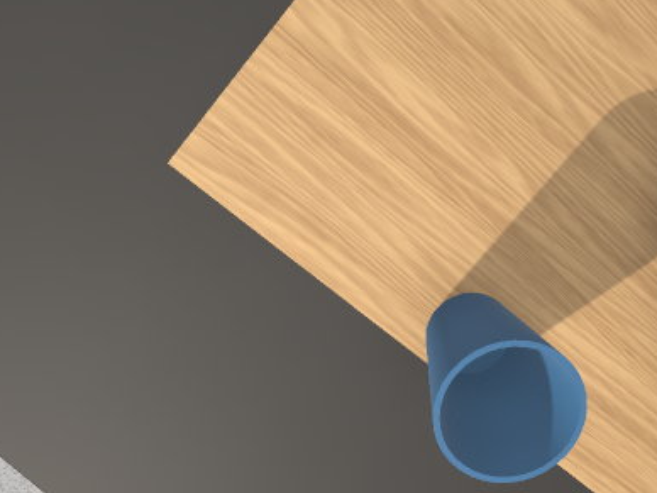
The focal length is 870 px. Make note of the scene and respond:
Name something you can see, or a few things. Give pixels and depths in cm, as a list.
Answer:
- cup [500,392]: 43.6 cm

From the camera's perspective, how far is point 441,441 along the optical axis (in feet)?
1.206

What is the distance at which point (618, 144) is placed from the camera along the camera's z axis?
0.437m

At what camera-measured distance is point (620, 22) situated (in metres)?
0.422

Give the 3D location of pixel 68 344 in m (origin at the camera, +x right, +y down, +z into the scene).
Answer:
(-0.132, 0.051, 0.455)

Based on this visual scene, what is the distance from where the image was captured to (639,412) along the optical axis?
1.559ft

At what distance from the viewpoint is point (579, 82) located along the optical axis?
0.428 metres

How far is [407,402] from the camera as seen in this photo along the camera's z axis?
46.9 centimetres

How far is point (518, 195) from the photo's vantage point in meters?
0.442

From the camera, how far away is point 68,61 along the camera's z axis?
0.421m

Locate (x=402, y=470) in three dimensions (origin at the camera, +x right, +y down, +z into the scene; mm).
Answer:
(42, 126, 480)
